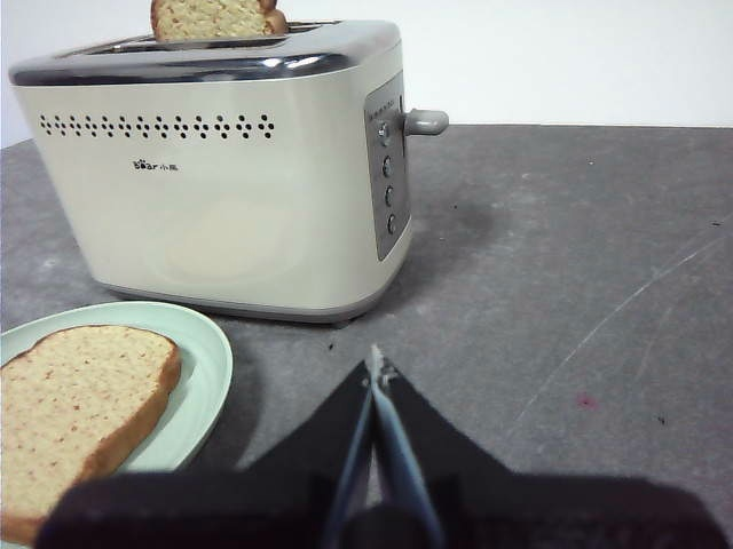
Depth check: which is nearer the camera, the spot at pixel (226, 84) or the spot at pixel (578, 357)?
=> The spot at pixel (226, 84) is nearer the lens.
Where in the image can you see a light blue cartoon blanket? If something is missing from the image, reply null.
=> null
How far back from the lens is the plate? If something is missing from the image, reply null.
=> I'd estimate 323 millimeters.
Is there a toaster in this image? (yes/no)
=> yes
